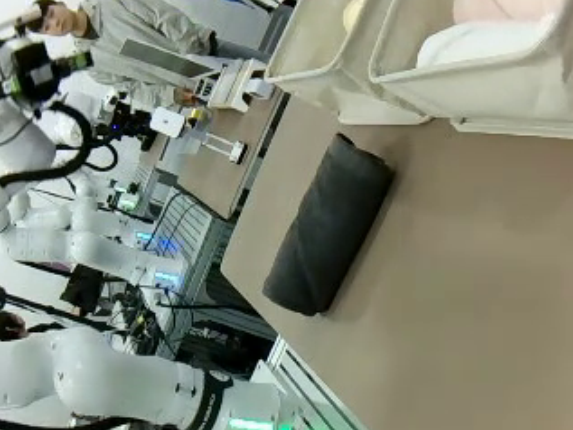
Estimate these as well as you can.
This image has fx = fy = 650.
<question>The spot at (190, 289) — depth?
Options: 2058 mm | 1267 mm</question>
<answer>2058 mm</answer>
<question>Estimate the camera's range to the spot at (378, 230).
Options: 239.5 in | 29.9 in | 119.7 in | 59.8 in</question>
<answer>29.9 in</answer>
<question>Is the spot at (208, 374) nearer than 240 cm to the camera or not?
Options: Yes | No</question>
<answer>Yes</answer>
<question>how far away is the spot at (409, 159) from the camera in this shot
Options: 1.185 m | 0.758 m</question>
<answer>0.758 m</answer>
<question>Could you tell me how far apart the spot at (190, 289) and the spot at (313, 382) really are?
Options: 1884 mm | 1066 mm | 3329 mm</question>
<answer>1066 mm</answer>
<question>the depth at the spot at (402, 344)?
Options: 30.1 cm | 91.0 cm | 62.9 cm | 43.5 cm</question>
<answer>62.9 cm</answer>
